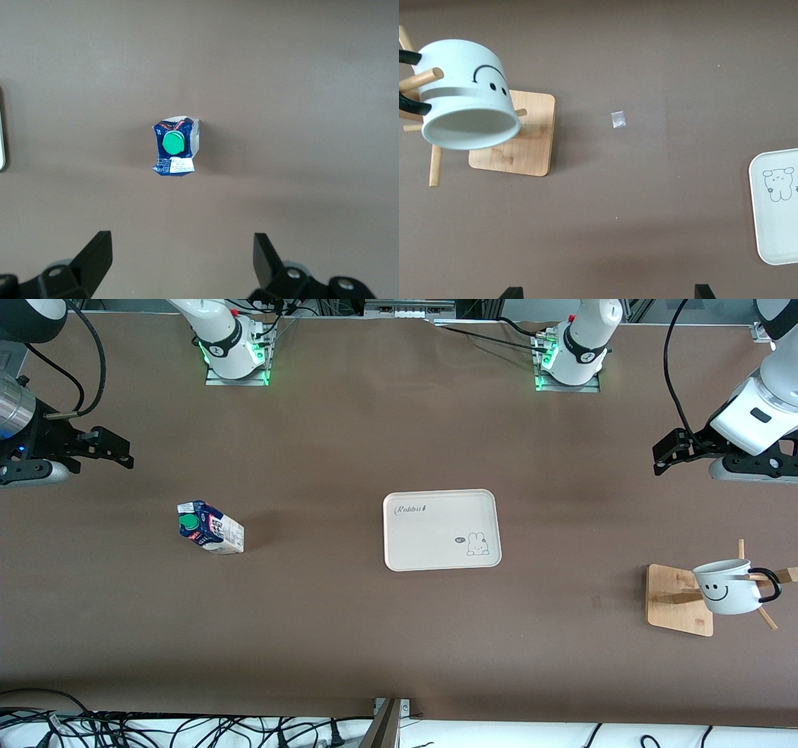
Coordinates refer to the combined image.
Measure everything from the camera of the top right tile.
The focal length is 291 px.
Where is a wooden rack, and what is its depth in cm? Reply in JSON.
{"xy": [523, 146], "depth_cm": 55.8}
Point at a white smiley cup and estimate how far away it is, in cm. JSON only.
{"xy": [465, 98], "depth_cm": 27.0}
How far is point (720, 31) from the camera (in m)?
0.541
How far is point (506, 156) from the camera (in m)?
0.561
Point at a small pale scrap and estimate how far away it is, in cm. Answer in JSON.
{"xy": [618, 119], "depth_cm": 55.7}
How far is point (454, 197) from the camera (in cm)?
57.8
